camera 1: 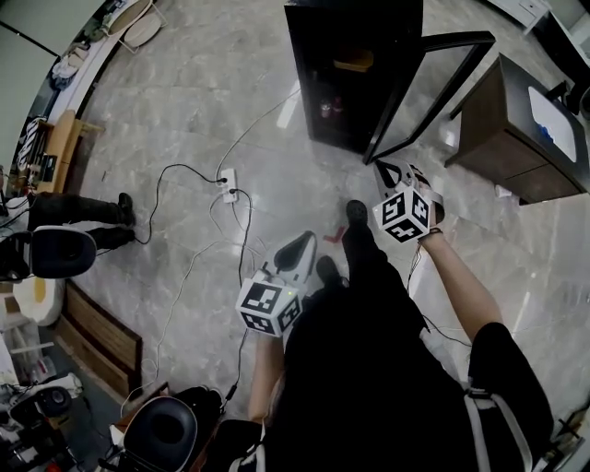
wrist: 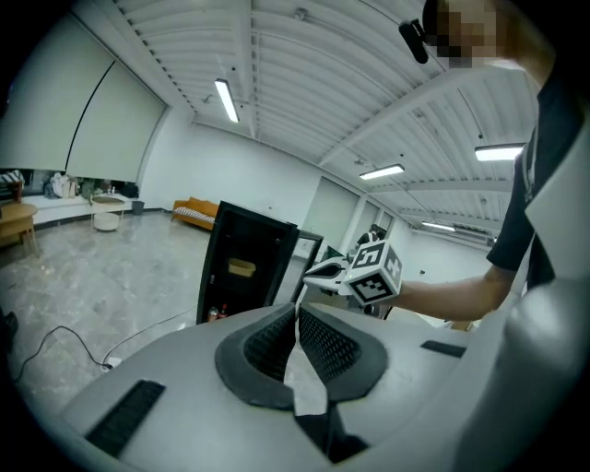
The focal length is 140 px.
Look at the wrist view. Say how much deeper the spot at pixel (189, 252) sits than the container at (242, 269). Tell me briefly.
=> My estimate is 1.15 m.
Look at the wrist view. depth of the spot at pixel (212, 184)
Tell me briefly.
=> The spot at pixel (212, 184) sits about 3.39 m away.
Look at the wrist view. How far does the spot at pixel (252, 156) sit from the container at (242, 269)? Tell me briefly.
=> approx 3.77 m
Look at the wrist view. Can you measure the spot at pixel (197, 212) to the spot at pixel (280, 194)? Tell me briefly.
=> Best guess: 2.26 m.
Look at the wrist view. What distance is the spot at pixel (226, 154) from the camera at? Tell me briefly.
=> The depth is 3.34 m.
